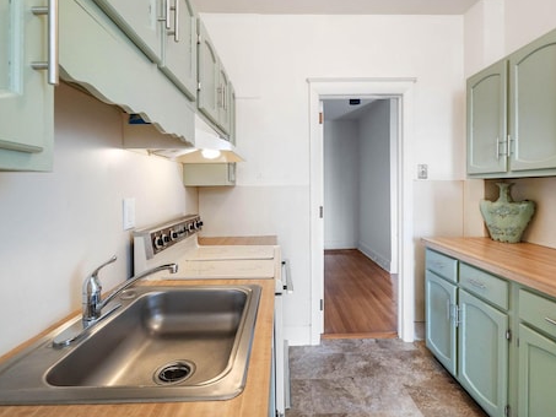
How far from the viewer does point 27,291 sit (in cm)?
85

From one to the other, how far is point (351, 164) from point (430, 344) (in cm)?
382

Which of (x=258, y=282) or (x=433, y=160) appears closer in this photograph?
(x=258, y=282)

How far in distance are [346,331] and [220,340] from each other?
173 cm

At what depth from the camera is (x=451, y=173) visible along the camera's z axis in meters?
2.35

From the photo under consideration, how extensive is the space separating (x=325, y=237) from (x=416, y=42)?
377cm

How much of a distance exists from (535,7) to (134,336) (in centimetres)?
278

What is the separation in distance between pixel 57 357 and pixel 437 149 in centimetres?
250

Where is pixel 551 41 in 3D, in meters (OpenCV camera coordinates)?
(1.30, -0.80, 1.36)

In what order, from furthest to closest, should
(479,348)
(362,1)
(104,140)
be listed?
(362,1) → (479,348) → (104,140)

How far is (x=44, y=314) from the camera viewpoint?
91 centimetres

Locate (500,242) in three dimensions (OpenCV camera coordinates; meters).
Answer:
(1.45, 0.21, 1.97)

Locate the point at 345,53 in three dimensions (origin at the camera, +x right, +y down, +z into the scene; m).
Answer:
(0.53, -1.21, 2.32)

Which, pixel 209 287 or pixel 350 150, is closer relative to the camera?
pixel 209 287

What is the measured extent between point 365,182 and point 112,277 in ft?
14.8

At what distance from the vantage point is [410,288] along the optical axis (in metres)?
2.41

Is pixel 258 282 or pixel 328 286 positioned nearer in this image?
pixel 258 282

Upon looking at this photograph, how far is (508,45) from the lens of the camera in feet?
6.68

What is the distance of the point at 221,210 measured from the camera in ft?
8.03

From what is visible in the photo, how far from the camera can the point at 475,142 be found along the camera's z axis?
196cm

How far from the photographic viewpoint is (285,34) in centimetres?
232

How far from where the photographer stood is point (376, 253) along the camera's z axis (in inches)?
186

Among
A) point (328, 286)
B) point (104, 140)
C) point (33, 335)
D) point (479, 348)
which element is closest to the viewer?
point (33, 335)
